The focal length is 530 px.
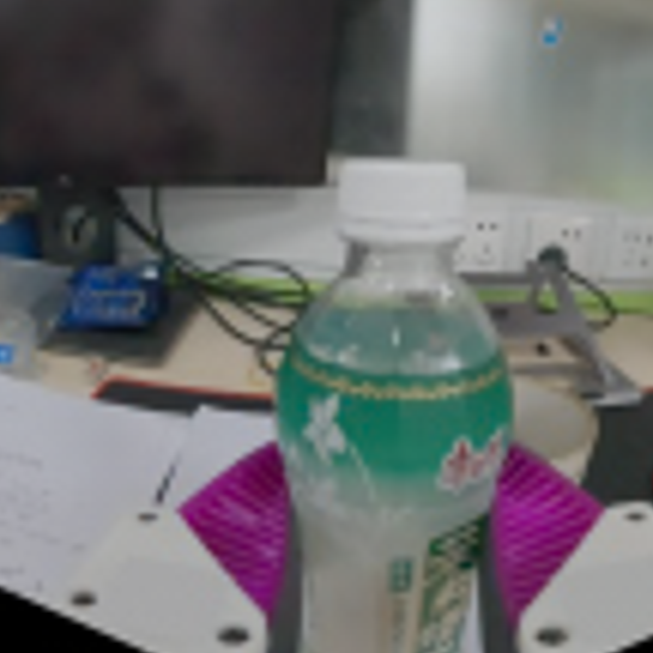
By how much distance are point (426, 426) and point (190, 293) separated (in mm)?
543

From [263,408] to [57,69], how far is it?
0.369 meters

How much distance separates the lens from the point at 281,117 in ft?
1.647

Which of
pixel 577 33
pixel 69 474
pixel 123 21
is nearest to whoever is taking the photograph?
pixel 69 474

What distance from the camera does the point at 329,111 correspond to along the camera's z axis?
1.678 feet

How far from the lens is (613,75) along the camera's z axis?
0.535 metres

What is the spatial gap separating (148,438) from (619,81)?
64.8 cm

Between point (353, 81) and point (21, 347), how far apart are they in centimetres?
45.5

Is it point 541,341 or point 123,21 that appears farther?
point 541,341

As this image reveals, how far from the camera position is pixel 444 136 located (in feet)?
1.907

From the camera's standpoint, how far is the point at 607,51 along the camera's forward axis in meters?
0.523

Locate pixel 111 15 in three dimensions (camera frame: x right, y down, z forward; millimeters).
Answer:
(-217, -283, 413)

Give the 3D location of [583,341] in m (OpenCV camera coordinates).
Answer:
(0.253, 0.023, 0.486)

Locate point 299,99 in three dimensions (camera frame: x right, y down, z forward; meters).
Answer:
(-0.031, -0.226, 0.498)

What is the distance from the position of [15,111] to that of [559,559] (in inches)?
21.55

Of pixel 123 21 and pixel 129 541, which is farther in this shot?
pixel 123 21

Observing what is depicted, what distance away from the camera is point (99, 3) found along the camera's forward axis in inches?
15.91

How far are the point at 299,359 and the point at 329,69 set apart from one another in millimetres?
464

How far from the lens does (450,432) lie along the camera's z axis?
0.100 metres

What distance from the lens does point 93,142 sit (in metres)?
0.463

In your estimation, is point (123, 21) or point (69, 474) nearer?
point (69, 474)

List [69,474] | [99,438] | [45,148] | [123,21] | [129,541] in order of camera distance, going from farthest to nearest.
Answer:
[45,148] → [123,21] → [99,438] → [69,474] → [129,541]

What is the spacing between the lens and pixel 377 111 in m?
0.573
